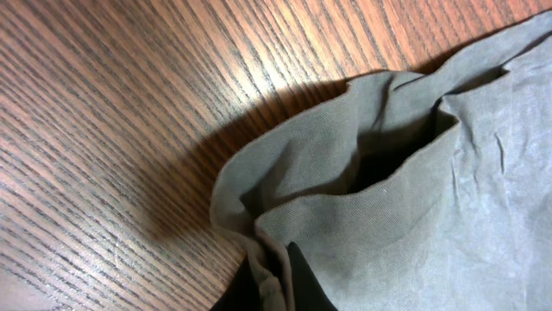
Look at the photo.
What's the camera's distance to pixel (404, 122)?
about 0.121 m
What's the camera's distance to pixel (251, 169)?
about 0.102 m
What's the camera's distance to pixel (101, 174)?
about 0.091 m
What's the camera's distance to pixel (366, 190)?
about 0.114 m
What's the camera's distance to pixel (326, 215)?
about 0.111 m
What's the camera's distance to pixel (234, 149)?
about 0.103 m
